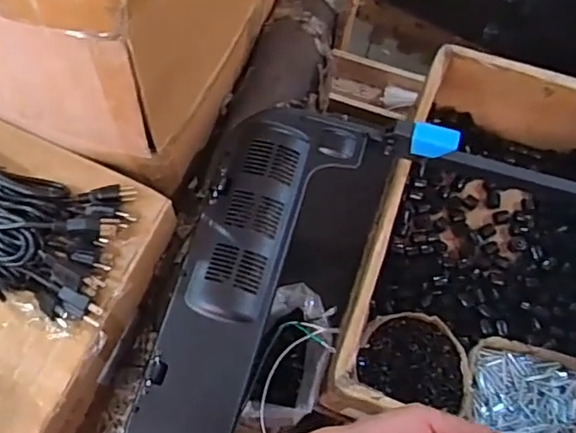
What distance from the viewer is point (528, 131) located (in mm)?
1056

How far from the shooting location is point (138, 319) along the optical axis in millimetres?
703

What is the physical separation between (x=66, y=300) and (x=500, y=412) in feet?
1.892

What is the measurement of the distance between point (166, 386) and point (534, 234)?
0.640 m

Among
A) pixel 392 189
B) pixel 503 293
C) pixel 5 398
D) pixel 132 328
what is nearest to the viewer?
pixel 5 398

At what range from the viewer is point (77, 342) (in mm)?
597

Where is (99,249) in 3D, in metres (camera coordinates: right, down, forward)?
(-0.213, 0.038, 0.636)

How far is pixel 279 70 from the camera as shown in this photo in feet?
2.698

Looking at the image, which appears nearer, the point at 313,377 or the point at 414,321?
the point at 313,377

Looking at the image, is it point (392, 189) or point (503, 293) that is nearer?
point (392, 189)

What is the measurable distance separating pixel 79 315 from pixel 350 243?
0.564 meters

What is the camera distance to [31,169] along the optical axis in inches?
27.01

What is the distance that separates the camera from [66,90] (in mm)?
602

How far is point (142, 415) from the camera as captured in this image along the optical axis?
60.3 cm

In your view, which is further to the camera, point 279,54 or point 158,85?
point 279,54

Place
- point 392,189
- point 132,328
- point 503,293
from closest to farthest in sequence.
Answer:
point 132,328 → point 392,189 → point 503,293

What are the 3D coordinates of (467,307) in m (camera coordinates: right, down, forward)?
(0.260, 0.137, 0.890)

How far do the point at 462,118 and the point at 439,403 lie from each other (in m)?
0.464

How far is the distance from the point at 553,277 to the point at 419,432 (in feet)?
1.584

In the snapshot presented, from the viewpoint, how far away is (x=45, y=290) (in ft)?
1.956

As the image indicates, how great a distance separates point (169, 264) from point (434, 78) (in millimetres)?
466

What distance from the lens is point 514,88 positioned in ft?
3.236

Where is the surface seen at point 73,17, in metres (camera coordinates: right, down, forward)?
(-0.183, -0.166, 0.492)
